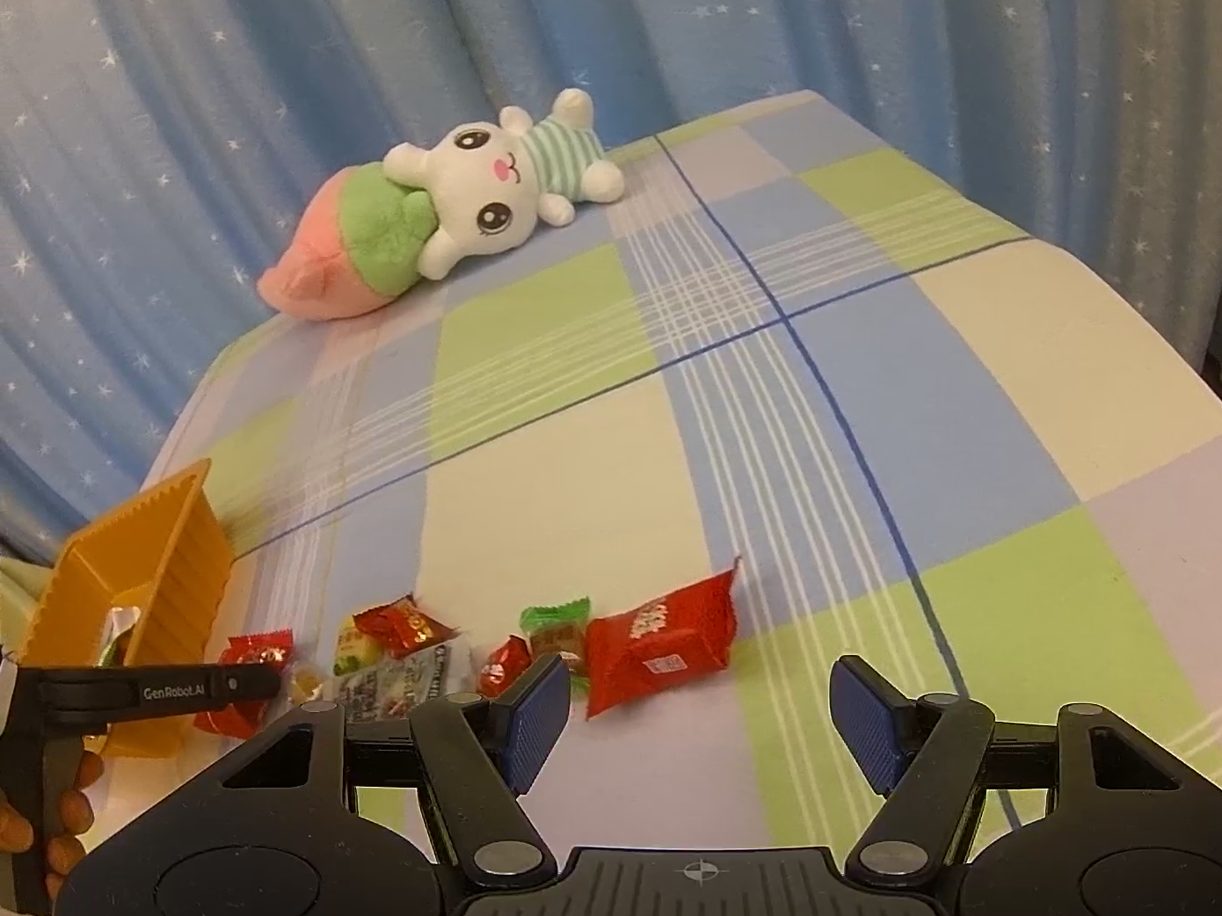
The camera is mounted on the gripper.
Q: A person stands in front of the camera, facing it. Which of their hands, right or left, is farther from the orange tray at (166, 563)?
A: Left.
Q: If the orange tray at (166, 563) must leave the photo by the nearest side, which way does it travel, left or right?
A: Left.
